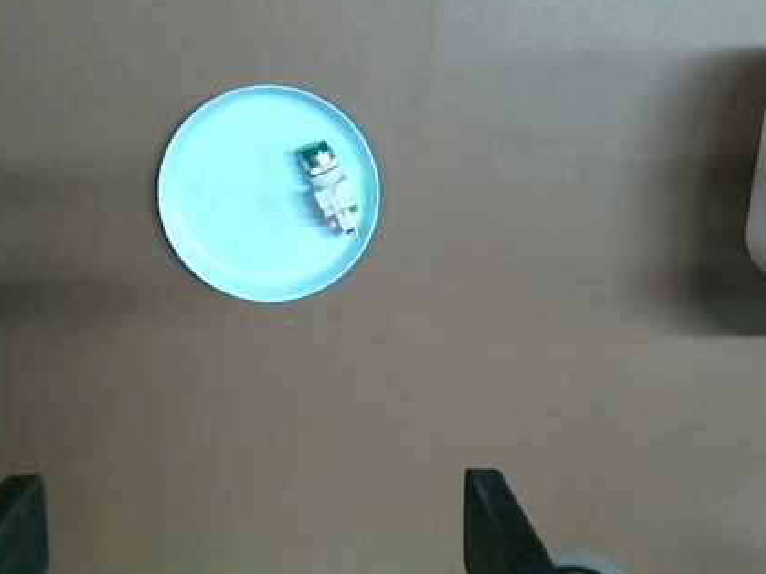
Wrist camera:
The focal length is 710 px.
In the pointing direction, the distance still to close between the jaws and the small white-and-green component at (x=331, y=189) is 415 mm.
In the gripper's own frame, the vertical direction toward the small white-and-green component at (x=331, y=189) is up.
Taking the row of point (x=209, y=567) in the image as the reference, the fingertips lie above it.
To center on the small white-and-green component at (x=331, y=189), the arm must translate right.
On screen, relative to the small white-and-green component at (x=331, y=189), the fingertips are lower.
